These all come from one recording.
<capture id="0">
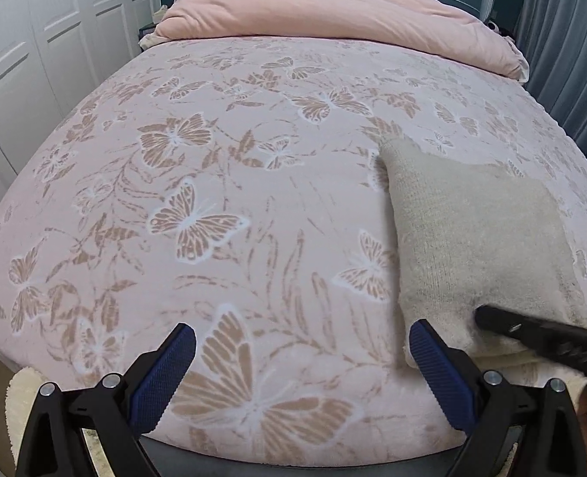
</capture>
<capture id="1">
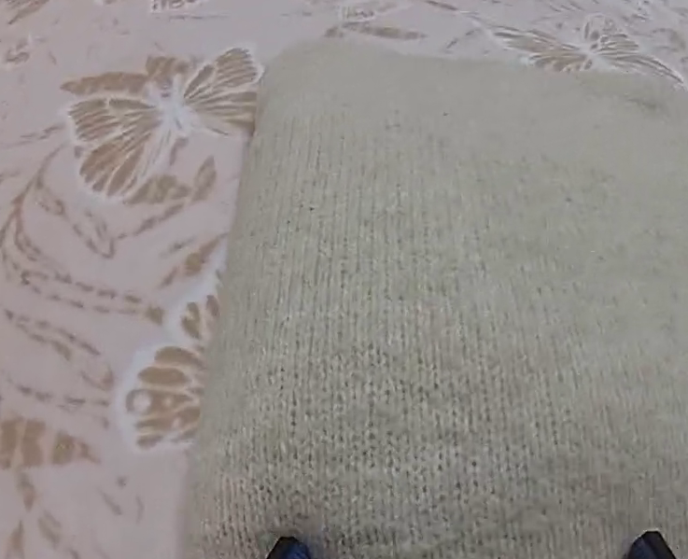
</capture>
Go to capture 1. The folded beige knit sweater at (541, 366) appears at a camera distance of 124 millimetres.
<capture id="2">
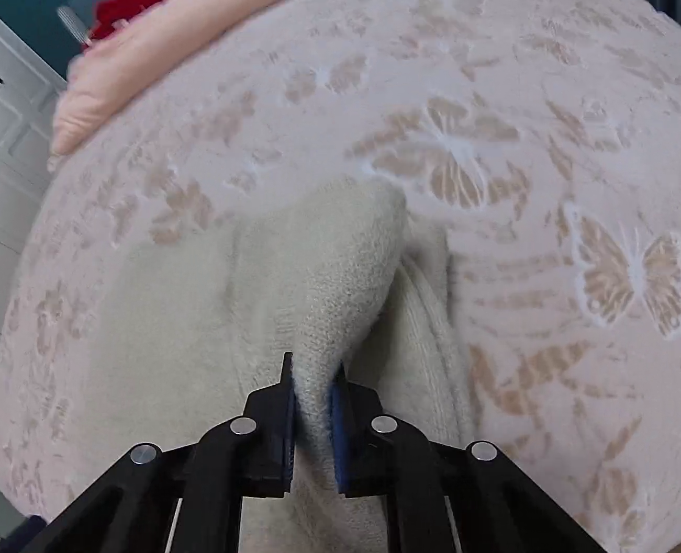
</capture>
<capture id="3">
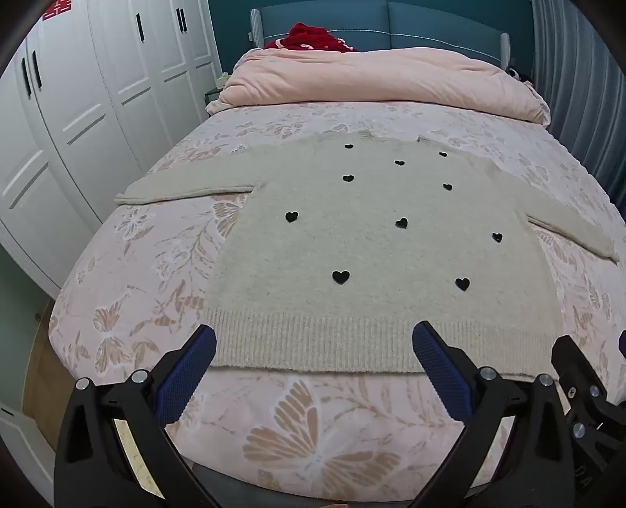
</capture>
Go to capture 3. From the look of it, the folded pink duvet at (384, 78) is 722 millimetres from the camera.
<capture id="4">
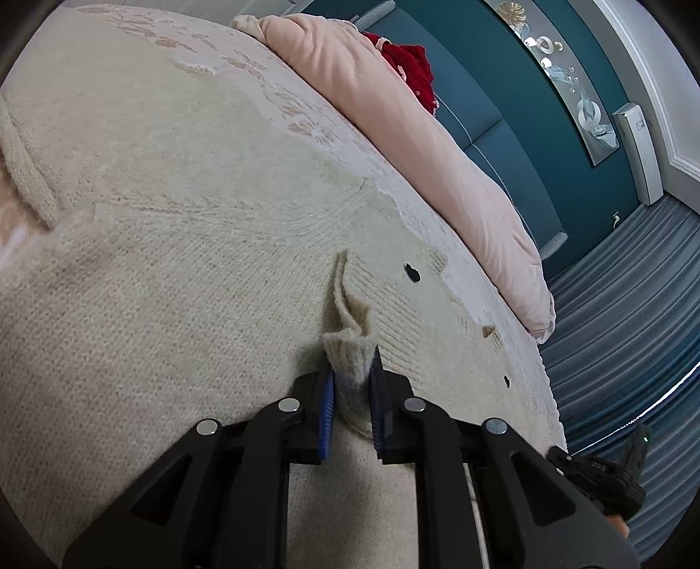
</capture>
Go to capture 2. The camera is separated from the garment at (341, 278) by 123 millimetres.
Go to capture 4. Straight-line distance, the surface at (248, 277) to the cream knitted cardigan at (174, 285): 34 millimetres.
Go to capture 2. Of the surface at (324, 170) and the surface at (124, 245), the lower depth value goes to the surface at (324, 170).
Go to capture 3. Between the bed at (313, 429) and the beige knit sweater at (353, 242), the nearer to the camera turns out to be the bed.
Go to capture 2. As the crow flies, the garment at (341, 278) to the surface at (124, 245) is 354 millimetres.
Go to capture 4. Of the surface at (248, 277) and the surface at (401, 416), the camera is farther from the surface at (248, 277).
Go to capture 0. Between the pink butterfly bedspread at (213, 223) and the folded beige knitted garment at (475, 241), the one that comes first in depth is the folded beige knitted garment.
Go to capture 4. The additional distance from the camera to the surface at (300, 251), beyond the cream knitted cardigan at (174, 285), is 65 millimetres.
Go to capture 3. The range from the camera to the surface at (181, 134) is 1344 millimetres.
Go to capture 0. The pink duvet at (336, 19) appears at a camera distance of 695 millimetres.
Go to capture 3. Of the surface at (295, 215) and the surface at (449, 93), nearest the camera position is the surface at (295, 215).
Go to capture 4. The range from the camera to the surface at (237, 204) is 124 millimetres.
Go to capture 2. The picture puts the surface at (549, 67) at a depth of 245 millimetres.
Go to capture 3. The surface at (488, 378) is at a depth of 57 millimetres.
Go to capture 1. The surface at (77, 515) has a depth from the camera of 152 millimetres.
